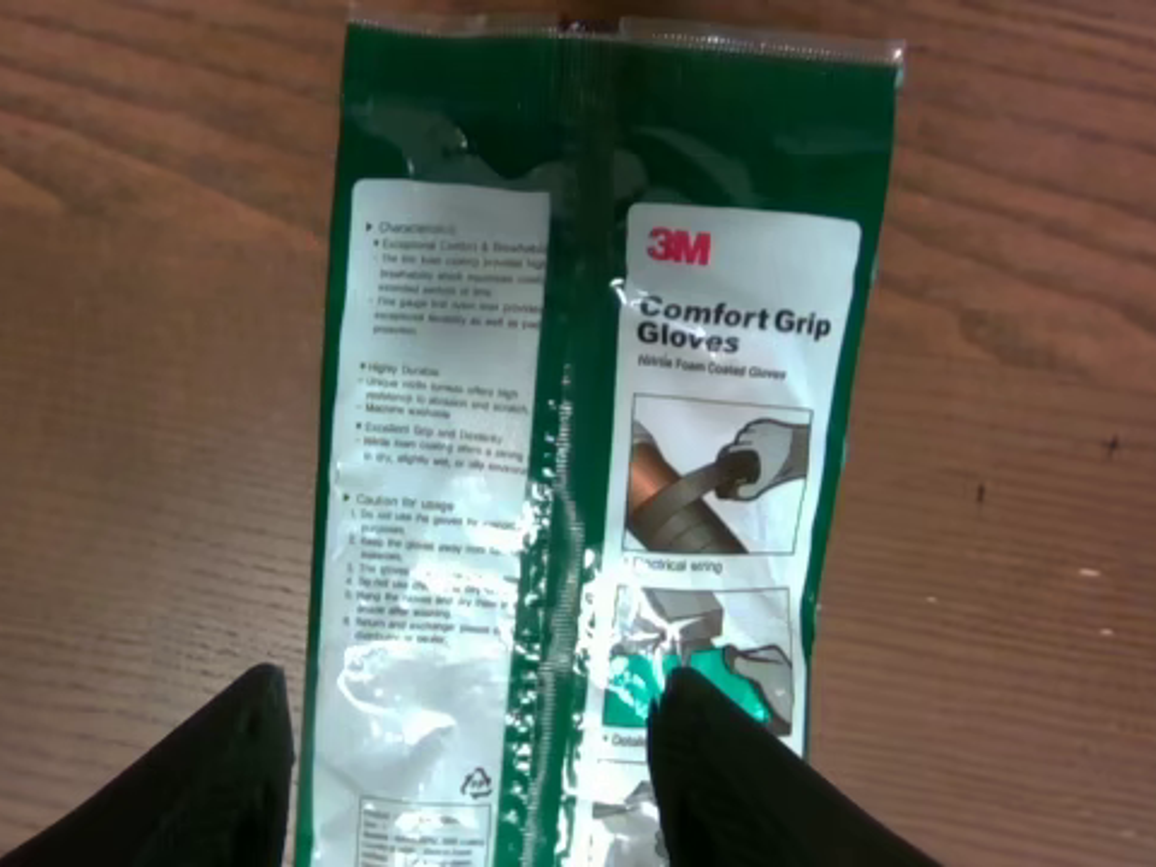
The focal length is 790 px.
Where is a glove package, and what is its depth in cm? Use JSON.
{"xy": [612, 179], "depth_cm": 19.0}
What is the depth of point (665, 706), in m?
0.089
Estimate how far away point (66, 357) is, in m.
0.206
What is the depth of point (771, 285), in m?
0.193
